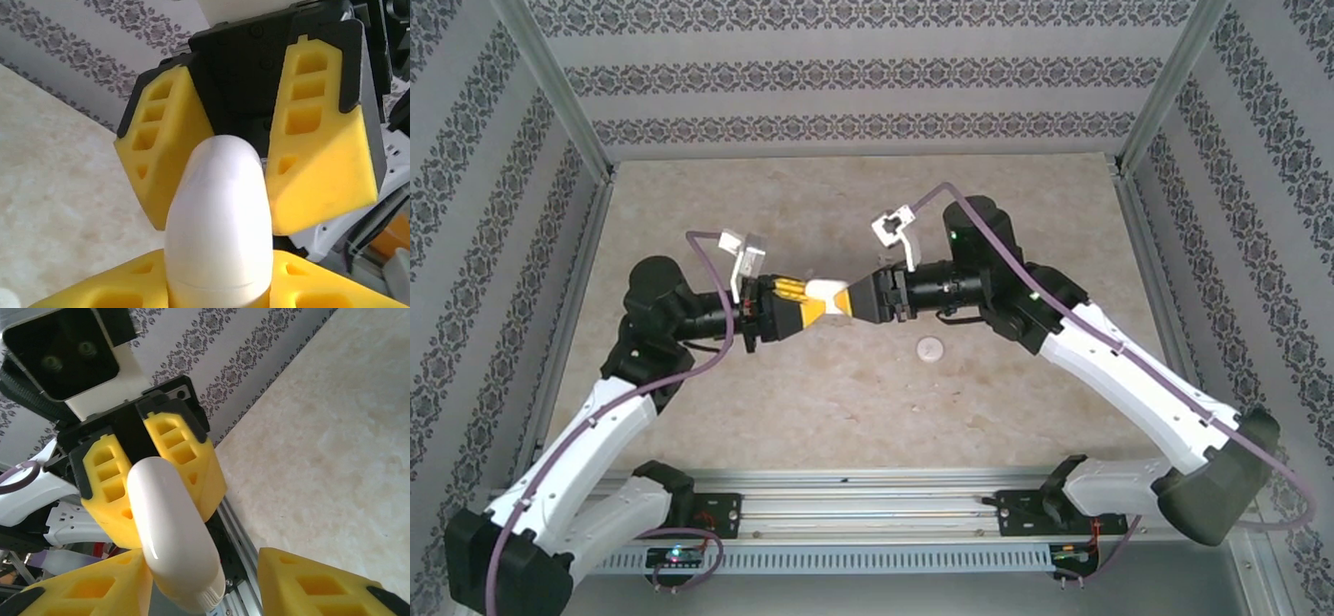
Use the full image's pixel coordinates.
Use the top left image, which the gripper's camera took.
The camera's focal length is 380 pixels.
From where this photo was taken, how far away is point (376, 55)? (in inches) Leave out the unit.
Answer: 5.9
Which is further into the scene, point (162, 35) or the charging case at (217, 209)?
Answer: point (162, 35)
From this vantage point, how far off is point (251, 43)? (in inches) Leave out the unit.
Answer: 6.2
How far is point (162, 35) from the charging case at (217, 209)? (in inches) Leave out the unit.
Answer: 28.3
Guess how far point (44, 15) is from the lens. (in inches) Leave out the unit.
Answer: 30.0
